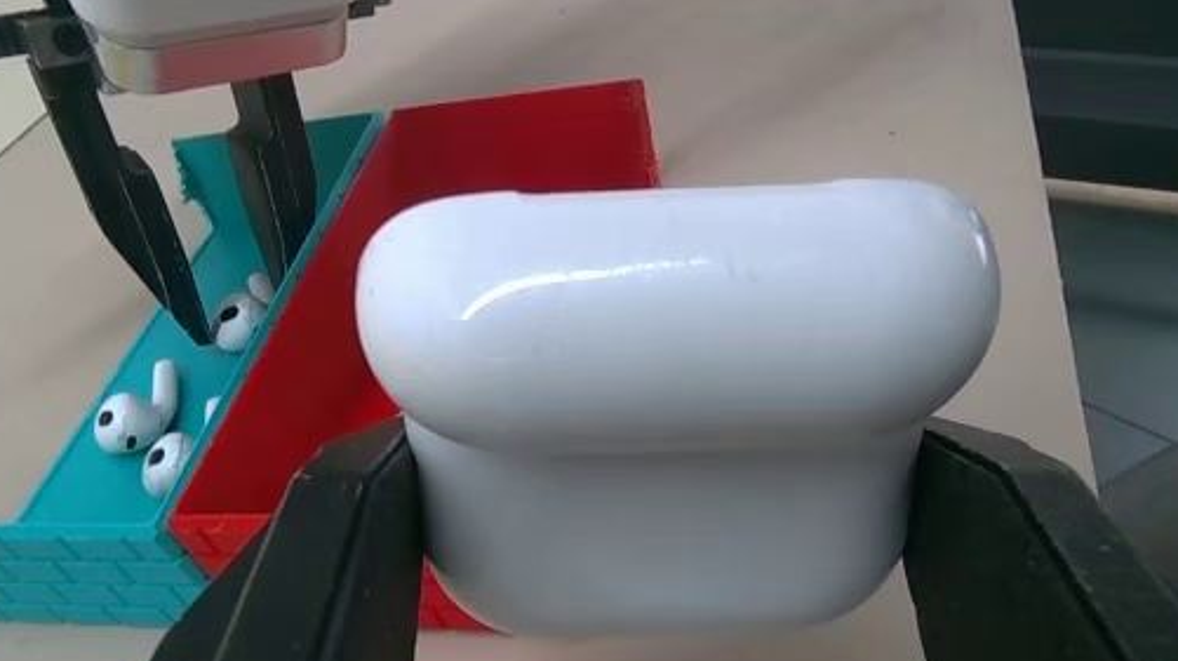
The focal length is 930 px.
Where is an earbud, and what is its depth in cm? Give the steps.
Position in the image: (128, 424)
Endpoints: (100, 443), (177, 385)
Size in the image = sqrt((177 - 100)^2 + (443 - 385)^2) = 96 px
True size ≈ 2.2 cm
Distance from the camera = focal length * true size / size in the image = 930 * 2.2 / 96 = 21.3 cm
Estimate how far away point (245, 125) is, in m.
0.214
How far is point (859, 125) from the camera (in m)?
0.253
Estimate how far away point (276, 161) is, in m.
0.216
